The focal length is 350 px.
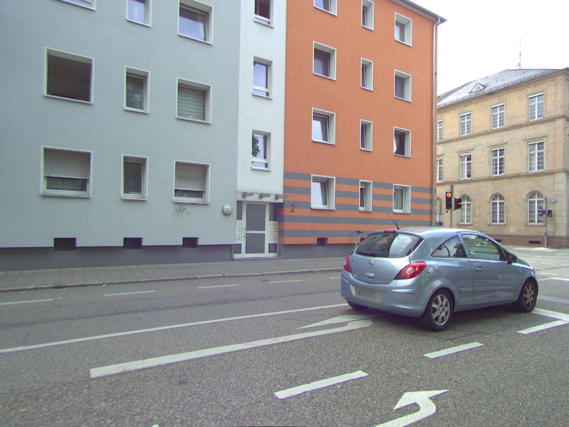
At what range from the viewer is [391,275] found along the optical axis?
5080 mm

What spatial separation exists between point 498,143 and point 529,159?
9.36 ft

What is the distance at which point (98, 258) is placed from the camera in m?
10.6

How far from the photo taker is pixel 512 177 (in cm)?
3157

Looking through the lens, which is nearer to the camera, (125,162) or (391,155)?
(125,162)

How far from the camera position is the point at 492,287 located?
5.84 m

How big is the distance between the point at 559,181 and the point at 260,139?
86.4 feet

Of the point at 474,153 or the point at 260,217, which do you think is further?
the point at 474,153

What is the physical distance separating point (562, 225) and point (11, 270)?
35.7 meters

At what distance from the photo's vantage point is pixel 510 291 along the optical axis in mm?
6104

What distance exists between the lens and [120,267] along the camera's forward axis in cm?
1017

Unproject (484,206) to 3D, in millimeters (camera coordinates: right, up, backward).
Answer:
(18627, 579, -33539)

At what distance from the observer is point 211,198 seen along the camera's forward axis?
12473 mm

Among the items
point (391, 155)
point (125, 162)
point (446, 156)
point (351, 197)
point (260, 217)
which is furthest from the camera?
point (446, 156)

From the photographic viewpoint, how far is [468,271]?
545 centimetres

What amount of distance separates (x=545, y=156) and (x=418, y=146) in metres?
18.0

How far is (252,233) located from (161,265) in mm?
4082

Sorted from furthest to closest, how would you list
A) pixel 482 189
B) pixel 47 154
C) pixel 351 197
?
pixel 482 189, pixel 351 197, pixel 47 154

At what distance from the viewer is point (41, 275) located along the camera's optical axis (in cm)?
851

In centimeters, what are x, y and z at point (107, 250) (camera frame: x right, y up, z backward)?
(-556, -110, -1074)

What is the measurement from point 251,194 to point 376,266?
28.6 feet

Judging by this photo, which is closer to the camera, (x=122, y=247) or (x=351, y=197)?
(x=122, y=247)

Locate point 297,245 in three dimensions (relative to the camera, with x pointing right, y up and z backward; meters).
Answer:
(0.52, -1.28, -14.62)
